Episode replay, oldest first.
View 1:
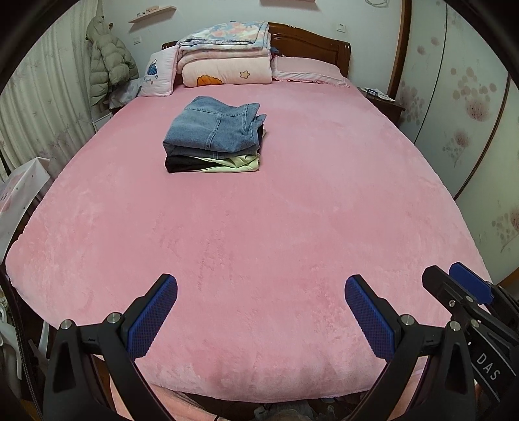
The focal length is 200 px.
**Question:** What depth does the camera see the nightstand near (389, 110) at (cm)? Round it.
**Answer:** The range from the camera to the nightstand near (389, 110) is 131cm.

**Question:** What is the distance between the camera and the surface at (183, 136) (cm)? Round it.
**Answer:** From the lens, the surface at (183, 136) is about 49cm away.

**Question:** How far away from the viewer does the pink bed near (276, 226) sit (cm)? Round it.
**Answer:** The distance from the camera to the pink bed near (276, 226) comes out to 46cm.

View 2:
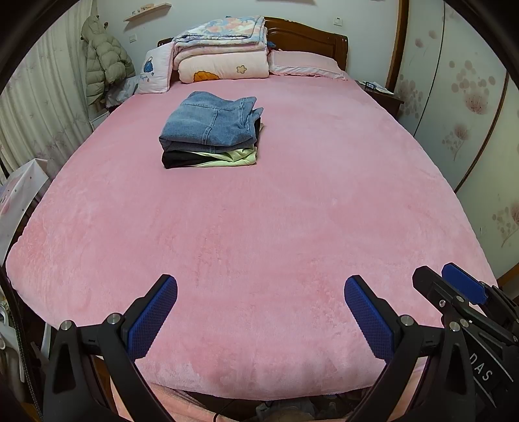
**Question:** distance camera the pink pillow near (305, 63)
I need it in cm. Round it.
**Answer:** The distance from the camera to the pink pillow near (305, 63) is 115cm.

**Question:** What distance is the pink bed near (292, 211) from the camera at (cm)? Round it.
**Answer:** The depth at the pink bed near (292, 211) is 47cm.

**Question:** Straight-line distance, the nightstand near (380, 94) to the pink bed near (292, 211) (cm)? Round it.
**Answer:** The actual distance between the nightstand near (380, 94) and the pink bed near (292, 211) is close to 161cm.

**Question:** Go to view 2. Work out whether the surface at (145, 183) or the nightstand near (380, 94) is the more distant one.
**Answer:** When the surface at (145, 183) and the nightstand near (380, 94) are compared by camera distance, the farther is the nightstand near (380, 94).

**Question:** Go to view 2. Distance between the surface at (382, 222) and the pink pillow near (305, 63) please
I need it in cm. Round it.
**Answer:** The direct distance between the surface at (382, 222) and the pink pillow near (305, 63) works out to 140cm.

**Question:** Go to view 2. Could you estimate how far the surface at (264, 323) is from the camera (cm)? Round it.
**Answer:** The surface at (264, 323) sits 32cm from the camera.

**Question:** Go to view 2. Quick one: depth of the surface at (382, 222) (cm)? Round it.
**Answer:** Along the camera's viewing axis, the surface at (382, 222) is 45cm out.

